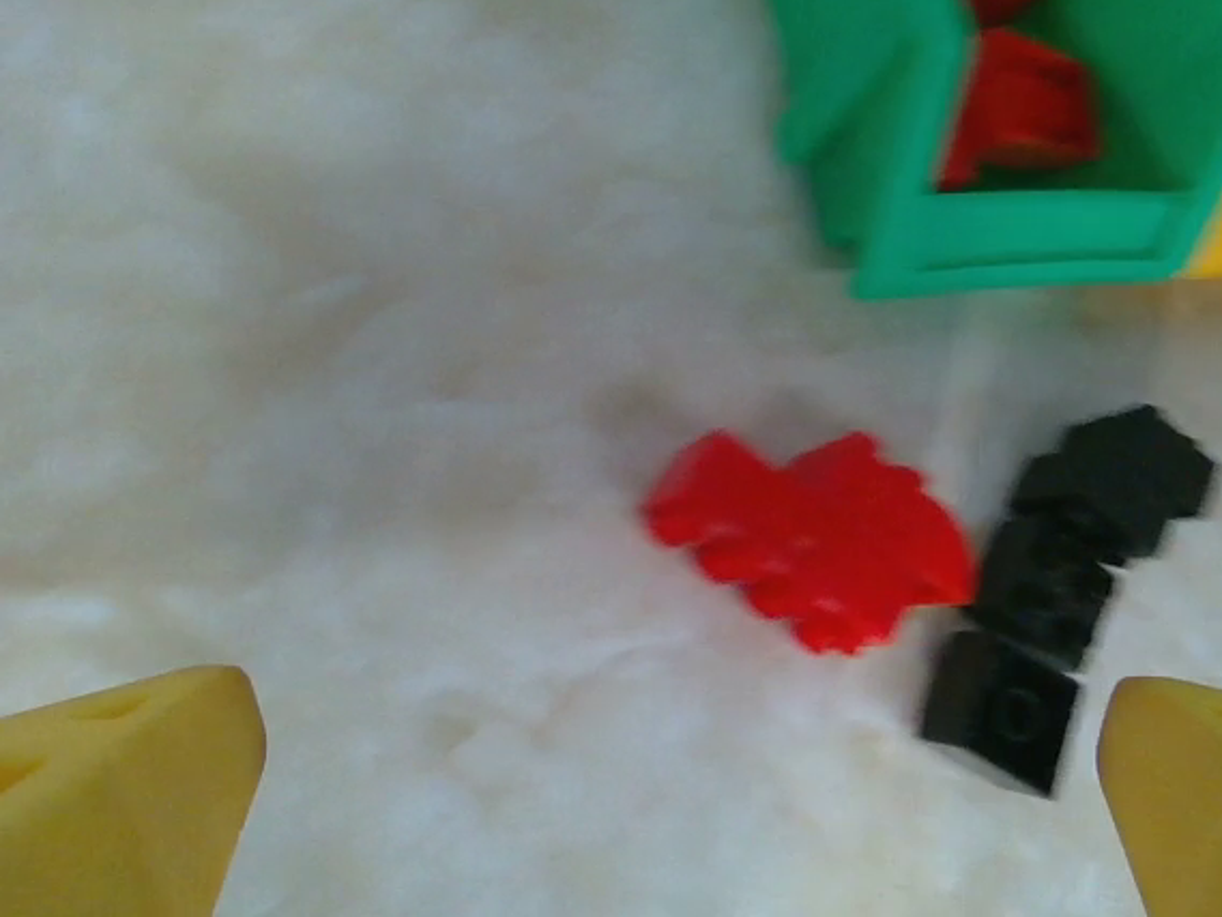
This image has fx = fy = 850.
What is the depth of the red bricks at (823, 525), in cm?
21.1
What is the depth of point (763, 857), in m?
0.208
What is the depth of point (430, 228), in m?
0.219
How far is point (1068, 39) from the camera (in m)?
0.283
